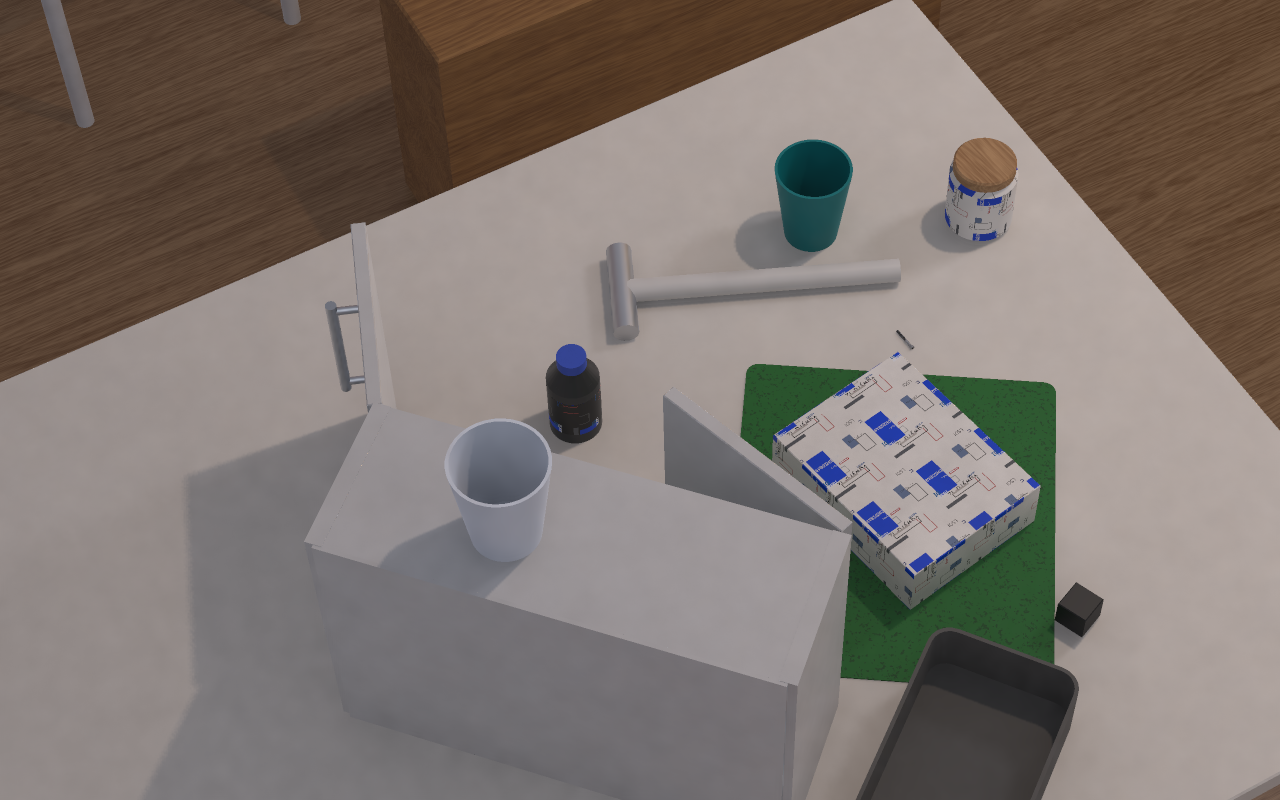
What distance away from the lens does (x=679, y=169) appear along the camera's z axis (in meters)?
2.876

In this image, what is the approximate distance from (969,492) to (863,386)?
160 mm

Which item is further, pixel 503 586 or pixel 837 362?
pixel 837 362

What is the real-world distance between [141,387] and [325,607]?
0.499 meters

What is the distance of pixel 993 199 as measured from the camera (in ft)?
9.010

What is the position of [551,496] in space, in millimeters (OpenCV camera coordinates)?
(-76, 83, 2274)

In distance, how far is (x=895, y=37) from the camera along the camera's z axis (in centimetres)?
298.3

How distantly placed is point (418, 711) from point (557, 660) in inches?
8.95

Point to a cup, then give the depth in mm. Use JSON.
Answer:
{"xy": [812, 192], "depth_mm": 2814}

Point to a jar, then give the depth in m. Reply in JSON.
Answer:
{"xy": [981, 189], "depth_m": 2.737}

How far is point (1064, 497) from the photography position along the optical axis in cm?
261.7

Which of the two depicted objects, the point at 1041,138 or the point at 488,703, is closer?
the point at 488,703

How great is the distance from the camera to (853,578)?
256.6cm

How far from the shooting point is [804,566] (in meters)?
2.227

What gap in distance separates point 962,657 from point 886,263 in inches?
18.75

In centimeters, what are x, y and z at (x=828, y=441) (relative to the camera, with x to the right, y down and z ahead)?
(18.5, 4.1, 258.3)

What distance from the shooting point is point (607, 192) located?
285.9cm

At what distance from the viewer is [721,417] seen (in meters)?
2.682

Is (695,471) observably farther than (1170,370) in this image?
No
